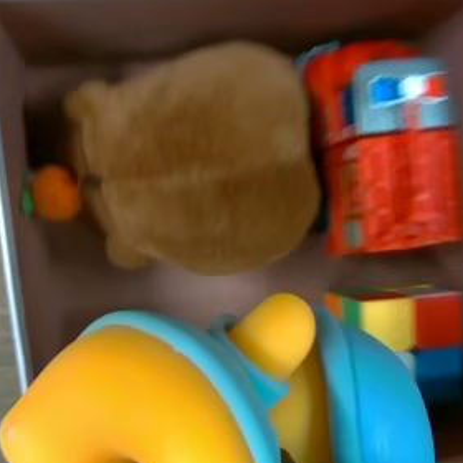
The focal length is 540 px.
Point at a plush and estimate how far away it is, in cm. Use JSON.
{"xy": [190, 134], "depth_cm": 19.0}
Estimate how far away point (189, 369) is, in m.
0.077
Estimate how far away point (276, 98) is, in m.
0.196
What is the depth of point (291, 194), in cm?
20.5
